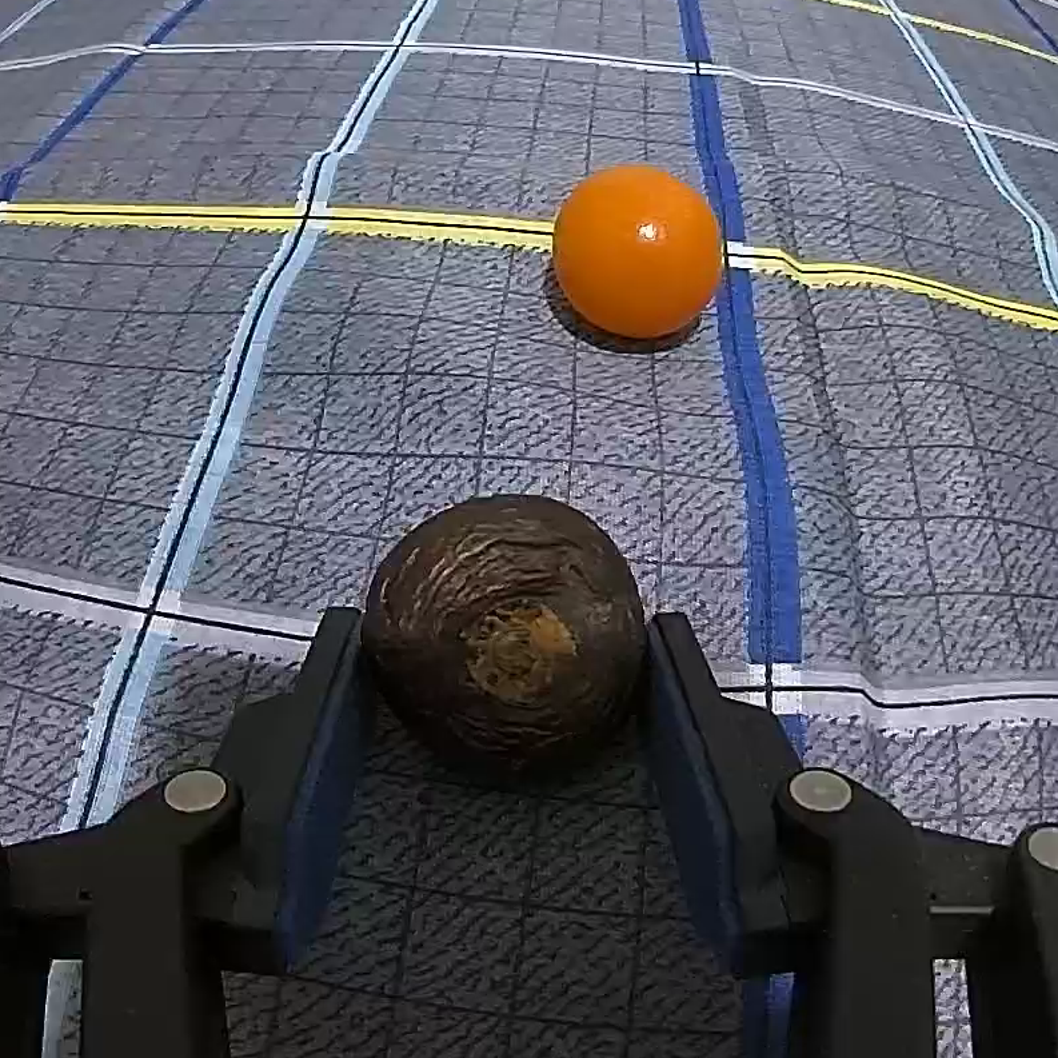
Does the orange at (x=638, y=240) exceed the width that fits between gripper fingers opened to 2 cm? Yes or no?

Yes

The orange at (x=638, y=240) remains still. In the picture, must the dark brown wrinkled fruit at (x=504, y=614) travel down or up to get to it?

Up

With the gripper camera view in mind, would the dark brown wrinkled fruit at (x=504, y=614) be wider than 5 cm? Yes or no?

No

Look at the dark brown wrinkled fruit at (x=504, y=614). Is the orange at (x=638, y=240) farther from the camera than that, or closer?

Farther

